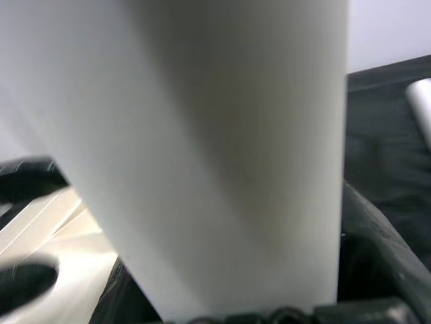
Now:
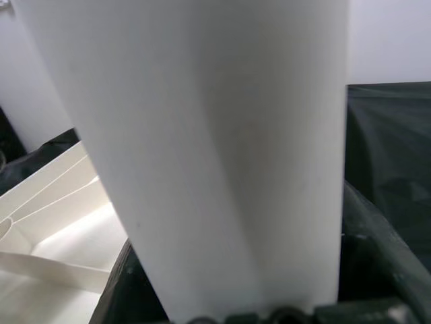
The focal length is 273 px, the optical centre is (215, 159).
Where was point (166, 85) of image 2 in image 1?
out of view
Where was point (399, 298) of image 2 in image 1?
on the gripper
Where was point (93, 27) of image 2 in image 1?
out of view
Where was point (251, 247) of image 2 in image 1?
out of view
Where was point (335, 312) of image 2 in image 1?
on the gripper
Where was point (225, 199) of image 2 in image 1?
out of view
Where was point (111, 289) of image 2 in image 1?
on the gripper
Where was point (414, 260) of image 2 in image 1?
on the gripper
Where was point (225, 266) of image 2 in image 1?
out of view
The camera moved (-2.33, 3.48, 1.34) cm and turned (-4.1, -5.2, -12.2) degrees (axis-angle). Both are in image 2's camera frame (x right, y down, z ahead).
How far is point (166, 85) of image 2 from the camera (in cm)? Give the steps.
Match in image 1: out of view, so can't triangulate
Estimated depth ≈ 4.4 cm
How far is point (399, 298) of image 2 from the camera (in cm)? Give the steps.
Match in image 1: it moves with the camera, so can't triangulate
Estimated depth ≈ 5.7 cm
